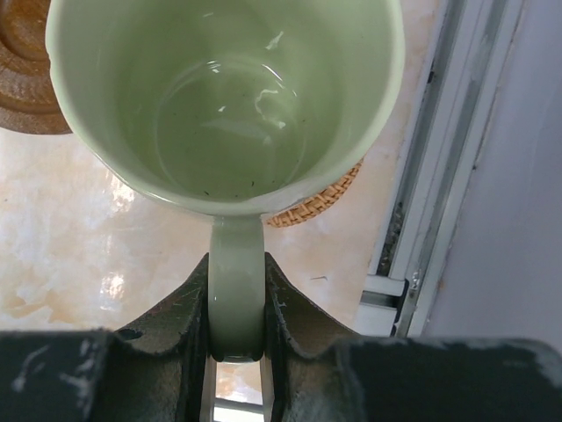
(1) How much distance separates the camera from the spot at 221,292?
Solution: 9.9 centimeters
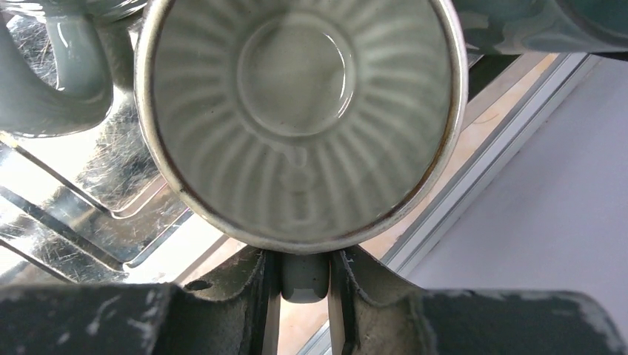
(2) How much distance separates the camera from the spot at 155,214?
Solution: 16.3 centimeters
